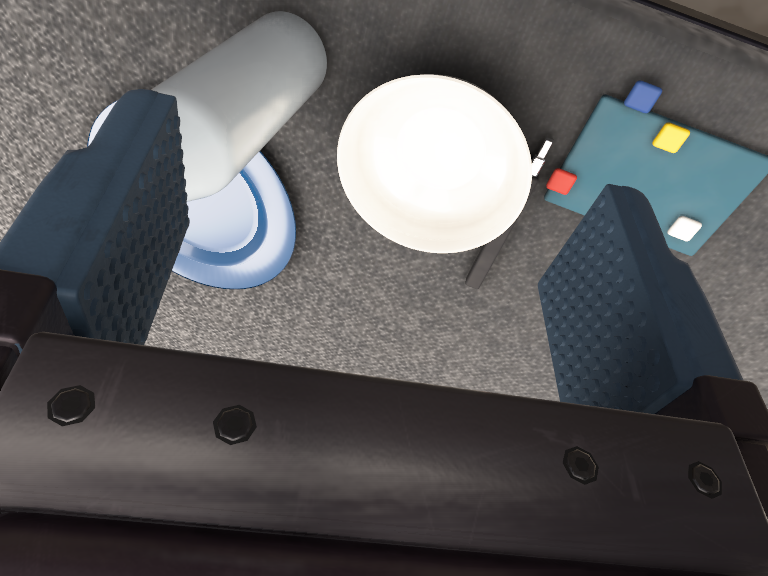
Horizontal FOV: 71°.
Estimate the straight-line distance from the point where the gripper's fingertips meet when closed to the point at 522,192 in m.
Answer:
0.322

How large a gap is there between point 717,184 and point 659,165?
4.7 cm

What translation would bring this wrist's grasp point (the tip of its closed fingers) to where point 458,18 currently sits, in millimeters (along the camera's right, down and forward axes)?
(55, -181, 269)

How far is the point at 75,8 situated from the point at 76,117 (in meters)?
0.118

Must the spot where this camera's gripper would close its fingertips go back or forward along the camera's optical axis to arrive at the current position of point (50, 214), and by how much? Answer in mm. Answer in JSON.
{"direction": "back", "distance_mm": 48}

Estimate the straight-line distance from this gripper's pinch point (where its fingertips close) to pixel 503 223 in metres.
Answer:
0.338

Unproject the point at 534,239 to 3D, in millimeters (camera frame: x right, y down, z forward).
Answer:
(143, -46, 507)

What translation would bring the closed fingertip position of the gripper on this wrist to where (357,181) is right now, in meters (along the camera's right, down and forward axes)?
(-0.024, -0.074, 0.344)

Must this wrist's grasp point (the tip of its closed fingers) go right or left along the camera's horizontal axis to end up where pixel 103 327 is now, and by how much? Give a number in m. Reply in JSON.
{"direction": "left", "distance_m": 0.046}

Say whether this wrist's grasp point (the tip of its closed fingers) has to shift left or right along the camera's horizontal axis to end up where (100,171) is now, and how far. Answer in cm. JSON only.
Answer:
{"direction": "left", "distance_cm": 4.8}

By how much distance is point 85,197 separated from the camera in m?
0.085

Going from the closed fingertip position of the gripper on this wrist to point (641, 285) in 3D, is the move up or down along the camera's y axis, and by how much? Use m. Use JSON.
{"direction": "down", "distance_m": 0.020}

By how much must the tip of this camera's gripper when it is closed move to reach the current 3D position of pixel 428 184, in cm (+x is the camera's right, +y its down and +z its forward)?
(4.0, -7.5, 36.1)

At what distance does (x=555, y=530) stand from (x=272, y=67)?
370mm

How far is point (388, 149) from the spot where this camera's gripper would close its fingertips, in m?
0.360

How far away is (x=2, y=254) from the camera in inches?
3.01

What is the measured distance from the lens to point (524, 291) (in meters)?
0.551

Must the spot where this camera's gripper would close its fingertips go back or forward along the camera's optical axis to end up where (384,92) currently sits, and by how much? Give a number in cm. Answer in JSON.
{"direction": "forward", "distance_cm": 28.4}

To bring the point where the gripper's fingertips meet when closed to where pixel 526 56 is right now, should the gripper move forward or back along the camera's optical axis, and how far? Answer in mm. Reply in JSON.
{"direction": "forward", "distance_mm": 274}

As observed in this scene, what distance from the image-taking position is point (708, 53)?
373mm
